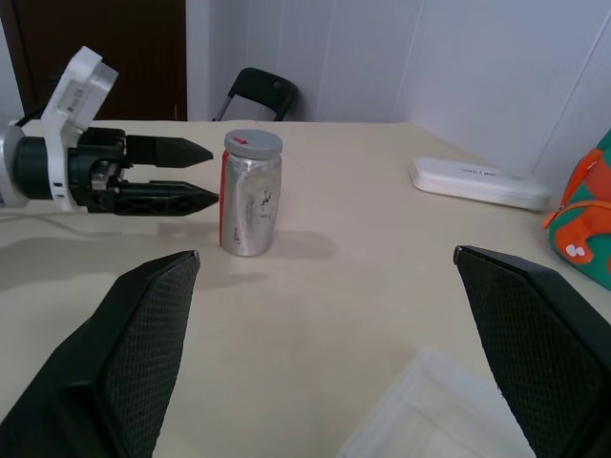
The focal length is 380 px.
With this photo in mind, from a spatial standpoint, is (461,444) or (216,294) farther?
(216,294)

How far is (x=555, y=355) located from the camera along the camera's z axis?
64 millimetres

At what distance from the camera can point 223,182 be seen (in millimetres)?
309

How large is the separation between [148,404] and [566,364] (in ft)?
0.240

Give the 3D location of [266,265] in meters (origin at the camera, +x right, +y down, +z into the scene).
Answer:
(-0.029, 0.039, 0.345)

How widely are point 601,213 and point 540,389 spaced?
17.53 inches

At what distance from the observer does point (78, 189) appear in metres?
0.263

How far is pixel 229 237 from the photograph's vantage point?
0.334 m

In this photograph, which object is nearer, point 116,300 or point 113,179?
point 116,300

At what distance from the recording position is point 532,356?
0.070 meters

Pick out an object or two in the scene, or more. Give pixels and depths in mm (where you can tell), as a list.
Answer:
- jar (250, 201): 312 mm
- box (430, 409): 233 mm
- dark chair (258, 90)

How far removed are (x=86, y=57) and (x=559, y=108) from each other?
2.273ft

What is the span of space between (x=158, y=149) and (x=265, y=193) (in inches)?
4.09

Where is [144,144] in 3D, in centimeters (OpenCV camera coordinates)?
(-13.1, -6.8, 32.2)

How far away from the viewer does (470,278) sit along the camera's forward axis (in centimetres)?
9.5

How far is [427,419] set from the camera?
0.228 metres

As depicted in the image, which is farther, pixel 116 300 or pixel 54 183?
pixel 54 183

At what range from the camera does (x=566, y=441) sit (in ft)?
0.202
